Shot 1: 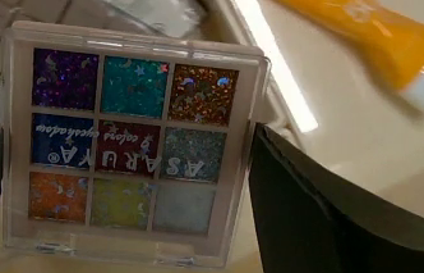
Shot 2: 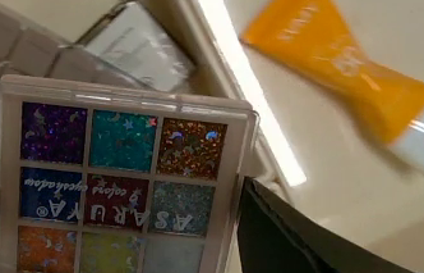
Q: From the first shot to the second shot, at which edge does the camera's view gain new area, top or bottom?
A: Top.
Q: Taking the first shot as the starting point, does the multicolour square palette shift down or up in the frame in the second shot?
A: Down.
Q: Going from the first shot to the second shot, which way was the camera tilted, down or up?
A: Up.
